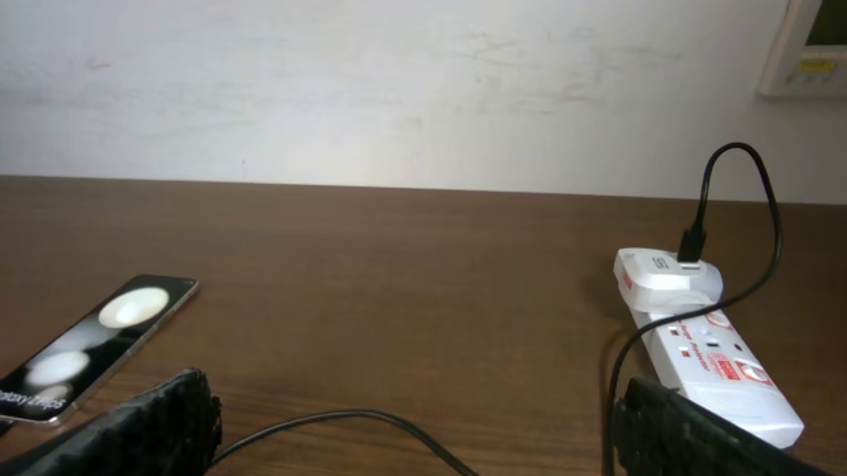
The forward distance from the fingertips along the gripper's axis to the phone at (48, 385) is 16.3 cm.
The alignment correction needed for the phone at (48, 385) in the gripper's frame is 27.2 cm left and 15.6 cm down.
